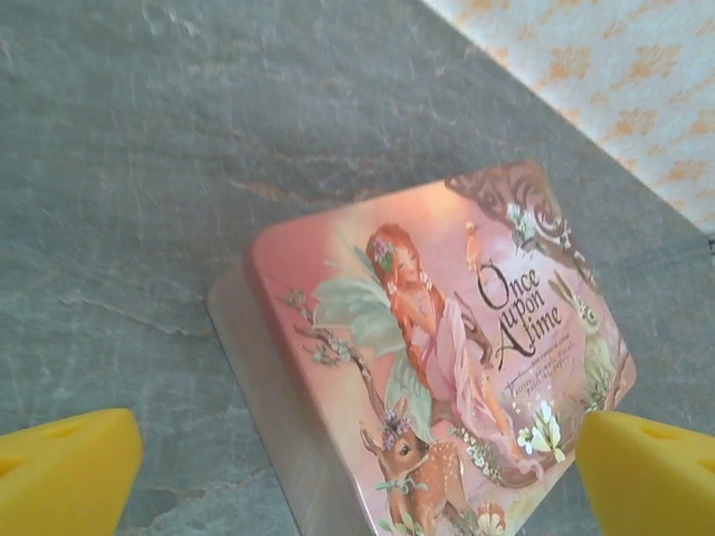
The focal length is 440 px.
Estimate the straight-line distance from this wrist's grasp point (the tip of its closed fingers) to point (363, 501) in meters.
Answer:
0.098

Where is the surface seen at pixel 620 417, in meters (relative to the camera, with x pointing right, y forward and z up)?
(0.052, 0.085, -0.029)

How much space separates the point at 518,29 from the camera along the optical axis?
1.685ft

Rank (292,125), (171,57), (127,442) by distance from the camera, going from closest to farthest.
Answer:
1. (127,442)
2. (171,57)
3. (292,125)

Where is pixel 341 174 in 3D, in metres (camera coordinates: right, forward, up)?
(-0.008, 0.332, 0.071)

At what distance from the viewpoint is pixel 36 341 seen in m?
0.202

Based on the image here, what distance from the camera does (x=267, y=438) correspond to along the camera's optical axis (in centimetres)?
23.5

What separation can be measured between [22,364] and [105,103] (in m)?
0.150

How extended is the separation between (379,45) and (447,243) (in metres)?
0.252

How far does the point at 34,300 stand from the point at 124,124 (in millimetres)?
112

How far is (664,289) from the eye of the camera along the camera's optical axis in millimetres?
578

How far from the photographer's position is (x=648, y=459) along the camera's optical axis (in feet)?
0.240

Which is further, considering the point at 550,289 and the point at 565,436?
the point at 550,289

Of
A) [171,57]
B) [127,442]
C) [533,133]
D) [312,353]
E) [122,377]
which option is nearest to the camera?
[127,442]

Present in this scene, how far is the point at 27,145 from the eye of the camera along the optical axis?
0.734 ft

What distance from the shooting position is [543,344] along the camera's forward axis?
265mm

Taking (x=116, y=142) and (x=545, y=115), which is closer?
(x=116, y=142)

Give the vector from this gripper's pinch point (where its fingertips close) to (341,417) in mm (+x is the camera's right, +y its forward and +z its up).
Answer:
(-6, 85, -26)

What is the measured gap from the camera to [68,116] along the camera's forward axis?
0.239m

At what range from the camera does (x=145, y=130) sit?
0.260 meters

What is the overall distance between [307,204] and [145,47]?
0.142 metres

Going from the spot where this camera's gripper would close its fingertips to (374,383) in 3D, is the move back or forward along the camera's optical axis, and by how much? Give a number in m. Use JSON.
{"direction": "forward", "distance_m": 0.099}

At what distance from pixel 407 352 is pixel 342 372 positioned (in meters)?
0.037

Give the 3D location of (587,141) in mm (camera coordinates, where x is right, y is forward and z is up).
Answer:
(315, 585, 172)

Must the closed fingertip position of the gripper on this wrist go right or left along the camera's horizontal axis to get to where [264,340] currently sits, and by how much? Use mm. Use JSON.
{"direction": "left", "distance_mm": 40}

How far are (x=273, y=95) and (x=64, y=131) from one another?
0.458ft

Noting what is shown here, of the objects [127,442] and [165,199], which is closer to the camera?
[127,442]
